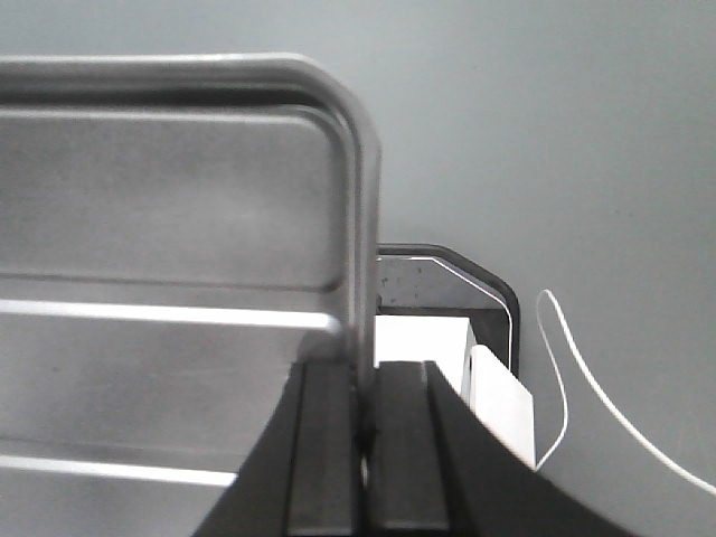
Operator: Would you say the tray at 169,189 sits under 20 centimetres away from the camera? (Y/N)
Robot: Y.
Operator: Range to the surface at 220,463? [cm] Digits only.
Robot: 14.5
Operator: From where the camera stands, is the surface at 643,266 or the surface at 75,225 closer?
Robot: surface at 75,225
Operator: I'd like to know the distance between the tray at 169,189 and the surface at 592,492. [cm] Digits only.
Robot: 138.2
